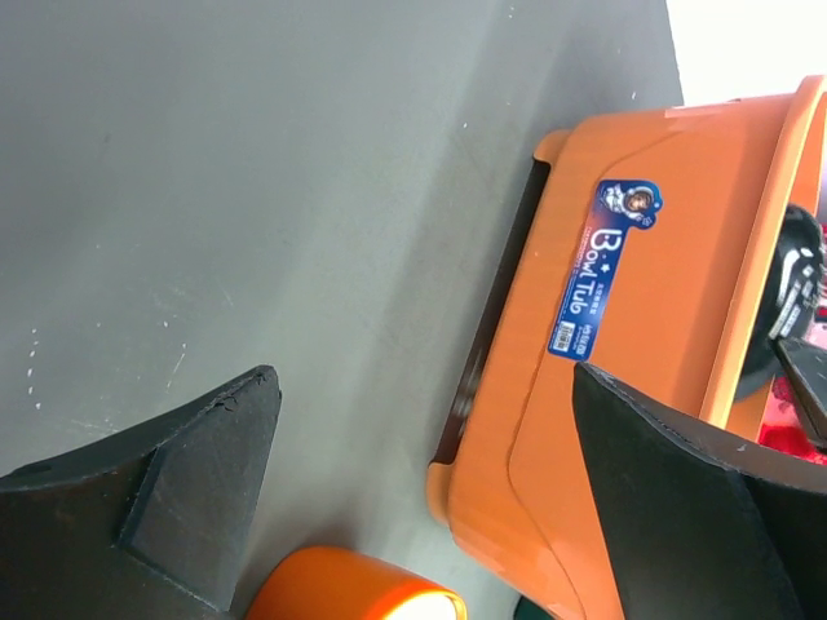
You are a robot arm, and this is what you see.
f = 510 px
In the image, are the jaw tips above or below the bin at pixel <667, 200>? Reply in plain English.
The jaw tips appear below the bin at pixel <667, 200> in the image.
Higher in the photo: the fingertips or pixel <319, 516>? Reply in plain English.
The fingertips are higher in the photo.
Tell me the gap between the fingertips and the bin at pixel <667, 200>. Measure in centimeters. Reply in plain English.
Straight-line range from the fingertips to the bin at pixel <667, 200>: 22.4 cm.
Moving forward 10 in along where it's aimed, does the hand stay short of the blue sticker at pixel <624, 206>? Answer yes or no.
no
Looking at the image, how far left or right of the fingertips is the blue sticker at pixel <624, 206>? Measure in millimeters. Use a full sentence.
To be in line with the blue sticker at pixel <624, 206>, the fingertips should slide 125 mm to the right.
